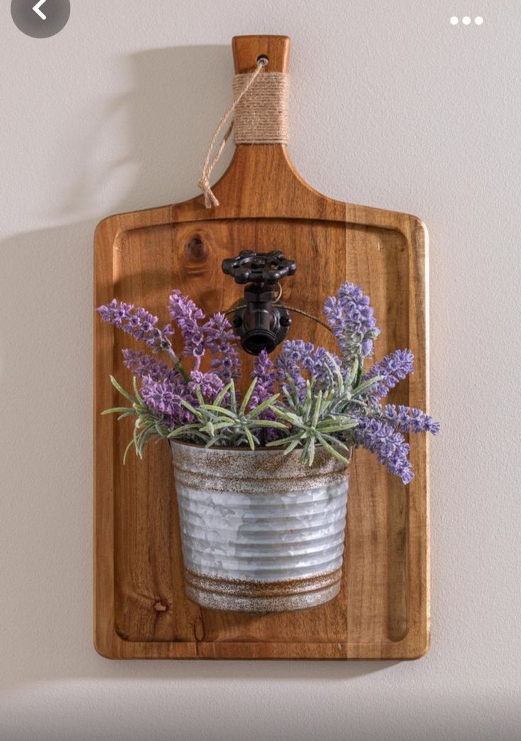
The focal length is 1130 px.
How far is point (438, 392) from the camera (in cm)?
100.5
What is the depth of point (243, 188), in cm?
98.2
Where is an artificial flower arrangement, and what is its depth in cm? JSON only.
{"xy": [272, 392], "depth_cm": 92.1}
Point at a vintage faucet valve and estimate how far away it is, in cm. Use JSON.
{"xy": [260, 299], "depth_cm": 91.5}
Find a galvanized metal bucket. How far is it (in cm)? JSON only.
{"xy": [260, 527], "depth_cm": 87.0}
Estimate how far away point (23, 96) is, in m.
1.007
